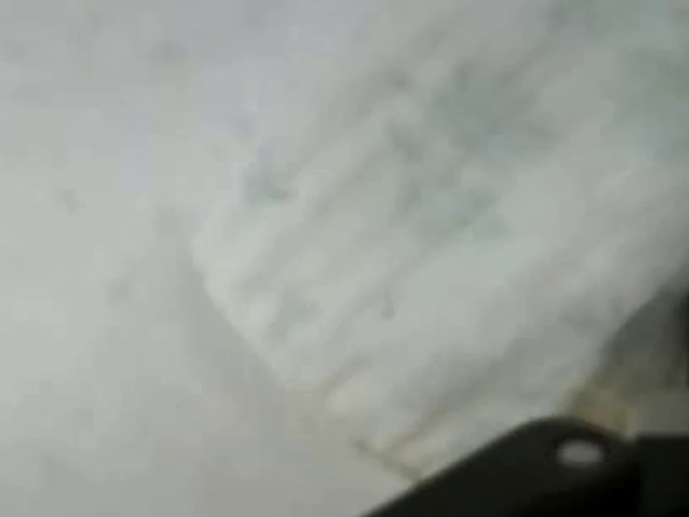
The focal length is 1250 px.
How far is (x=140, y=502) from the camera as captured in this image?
19.8 cm

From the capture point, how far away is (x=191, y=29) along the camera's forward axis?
0.539 feet

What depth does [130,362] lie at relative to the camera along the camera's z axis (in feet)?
0.62

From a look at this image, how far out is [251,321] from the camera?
174 millimetres

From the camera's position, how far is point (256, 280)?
17.2cm

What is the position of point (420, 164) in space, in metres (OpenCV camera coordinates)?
(0.010, -0.012, 0.163)

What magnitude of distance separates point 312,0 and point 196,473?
0.08m

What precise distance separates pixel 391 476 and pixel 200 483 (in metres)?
0.03

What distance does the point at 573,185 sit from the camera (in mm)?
157

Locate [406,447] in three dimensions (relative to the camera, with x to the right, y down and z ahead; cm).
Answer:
(0.9, 2.6, 17.1)

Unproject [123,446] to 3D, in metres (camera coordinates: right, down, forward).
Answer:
(-0.032, 0.028, 0.194)

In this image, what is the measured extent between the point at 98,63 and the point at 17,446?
0.205ft

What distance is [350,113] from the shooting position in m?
0.16

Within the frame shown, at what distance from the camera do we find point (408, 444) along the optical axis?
6.72 inches

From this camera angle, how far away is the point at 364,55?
0.16 metres
